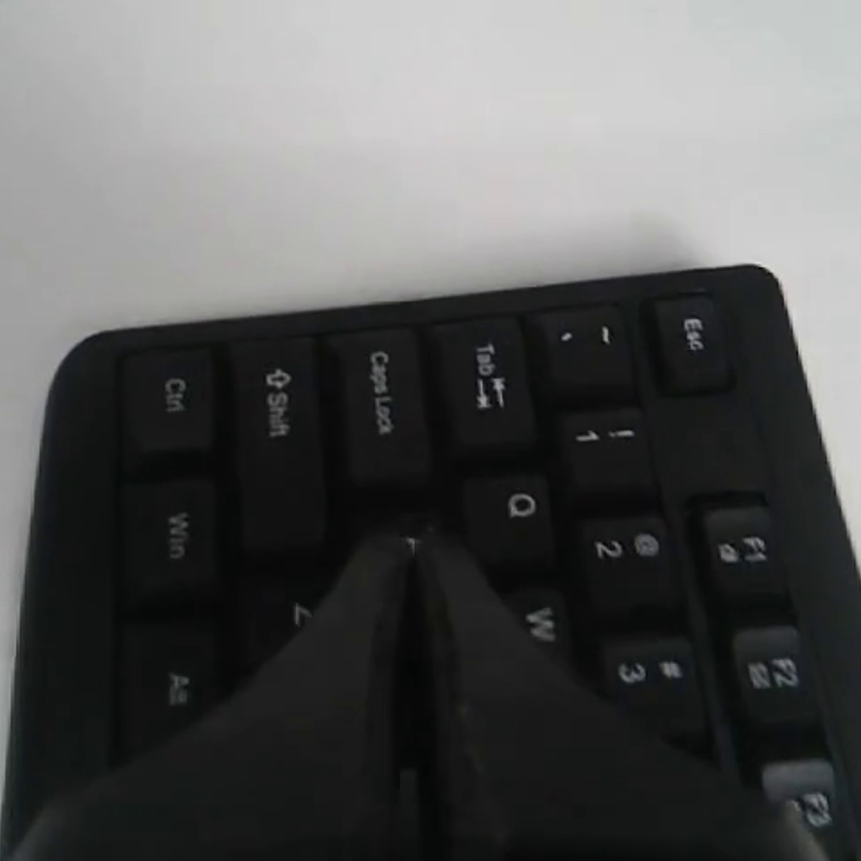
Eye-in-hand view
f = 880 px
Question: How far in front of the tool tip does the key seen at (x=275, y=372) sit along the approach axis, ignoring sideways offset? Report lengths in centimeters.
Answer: 5.0 cm

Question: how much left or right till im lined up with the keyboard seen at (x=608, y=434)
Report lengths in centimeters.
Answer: right 3.5 cm

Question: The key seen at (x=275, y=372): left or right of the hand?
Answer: left

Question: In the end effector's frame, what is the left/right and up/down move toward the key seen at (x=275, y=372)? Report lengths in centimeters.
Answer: left 2.3 cm and up 2.2 cm

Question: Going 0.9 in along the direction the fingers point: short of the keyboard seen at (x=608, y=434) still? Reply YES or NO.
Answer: YES

